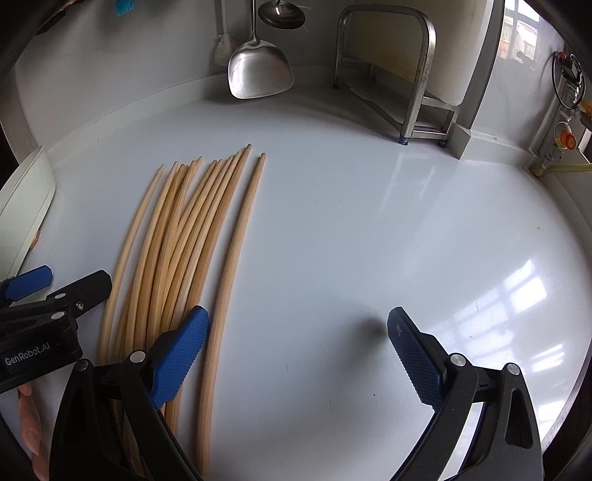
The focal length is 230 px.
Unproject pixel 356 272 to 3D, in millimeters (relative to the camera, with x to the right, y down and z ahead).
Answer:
(35, 12, 132)

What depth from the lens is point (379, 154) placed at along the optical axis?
8.01 inches

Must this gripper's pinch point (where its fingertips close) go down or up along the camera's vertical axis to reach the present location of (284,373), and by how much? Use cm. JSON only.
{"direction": "down", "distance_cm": 2.3}

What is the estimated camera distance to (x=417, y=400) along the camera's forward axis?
0.090 metres

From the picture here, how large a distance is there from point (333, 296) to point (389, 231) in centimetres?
6.3

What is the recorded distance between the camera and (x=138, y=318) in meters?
0.099

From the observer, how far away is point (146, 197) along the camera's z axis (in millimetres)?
163

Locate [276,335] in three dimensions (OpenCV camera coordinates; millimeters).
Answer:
(-11, 43, 111)

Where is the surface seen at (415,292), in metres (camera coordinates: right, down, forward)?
(0.072, 0.025, 0.125)

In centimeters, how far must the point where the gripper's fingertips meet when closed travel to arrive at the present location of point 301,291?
1.5

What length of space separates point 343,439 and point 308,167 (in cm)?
19.4

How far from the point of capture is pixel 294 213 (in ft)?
0.511

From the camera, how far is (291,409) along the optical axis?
0.091m

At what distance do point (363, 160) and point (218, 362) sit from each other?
0.198 meters

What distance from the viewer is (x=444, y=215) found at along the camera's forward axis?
160 millimetres

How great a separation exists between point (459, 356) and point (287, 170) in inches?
6.91

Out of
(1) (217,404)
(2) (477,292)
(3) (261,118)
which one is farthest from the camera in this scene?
(3) (261,118)

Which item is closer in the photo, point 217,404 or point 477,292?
point 217,404

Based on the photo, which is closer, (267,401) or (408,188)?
(267,401)

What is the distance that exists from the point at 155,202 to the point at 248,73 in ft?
0.745

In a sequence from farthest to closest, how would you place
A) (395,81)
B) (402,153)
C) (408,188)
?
(395,81) > (402,153) > (408,188)

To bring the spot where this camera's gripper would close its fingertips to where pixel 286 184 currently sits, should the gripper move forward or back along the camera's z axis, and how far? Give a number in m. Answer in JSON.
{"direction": "forward", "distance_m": 0.043}

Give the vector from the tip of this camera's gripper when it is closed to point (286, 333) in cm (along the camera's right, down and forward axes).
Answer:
(-0.7, 0.6, -1.7)

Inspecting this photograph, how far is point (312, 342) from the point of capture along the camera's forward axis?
0.359 ft

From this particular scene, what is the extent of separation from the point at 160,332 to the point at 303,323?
0.079 metres

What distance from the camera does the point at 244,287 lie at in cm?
12.5

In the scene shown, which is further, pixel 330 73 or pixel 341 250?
pixel 330 73
